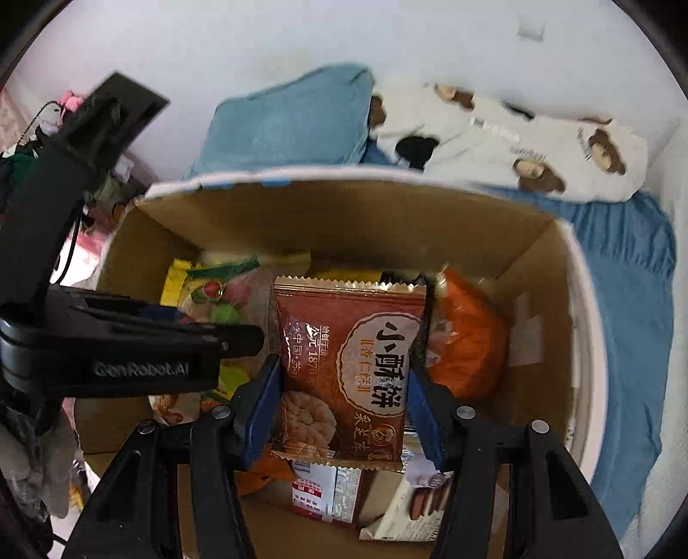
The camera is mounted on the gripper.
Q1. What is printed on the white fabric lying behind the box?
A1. Cartoon animal faces

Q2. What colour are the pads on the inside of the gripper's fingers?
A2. The pads on the gripper's fingers are blue.

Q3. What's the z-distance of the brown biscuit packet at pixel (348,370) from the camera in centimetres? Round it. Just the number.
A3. 11

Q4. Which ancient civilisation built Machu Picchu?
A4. The Inca

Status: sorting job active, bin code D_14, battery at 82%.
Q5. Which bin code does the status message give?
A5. The bin code is D_14.

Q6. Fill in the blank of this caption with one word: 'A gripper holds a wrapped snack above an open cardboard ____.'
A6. Box

